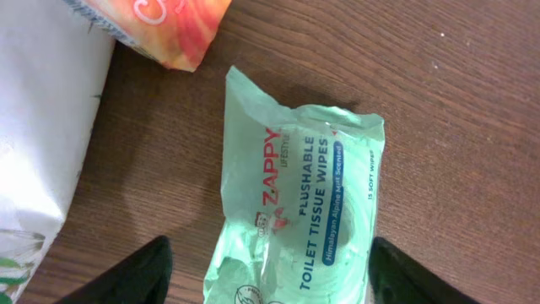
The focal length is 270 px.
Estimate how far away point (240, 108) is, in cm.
11.4
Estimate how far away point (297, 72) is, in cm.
15.3
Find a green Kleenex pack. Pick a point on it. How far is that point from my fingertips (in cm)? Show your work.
Where the fingertips would meet: pixel (267, 252), depth: about 9.5 cm
Green Kleenex pack: pixel (302, 152), depth: about 11.0 cm
Forward = object depth - fingertip depth = 11.0 - 9.5 = 1.5 cm
Right of the fingertips: about 1.4 cm
Down from the fingertips: about -3.4 cm
Total distance = sqrt(forward^2 + right^2 + down^2) = sqrt(1.5^2 + 1.4^2 + (-3.4)^2) = 4.0 cm
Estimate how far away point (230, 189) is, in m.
0.115
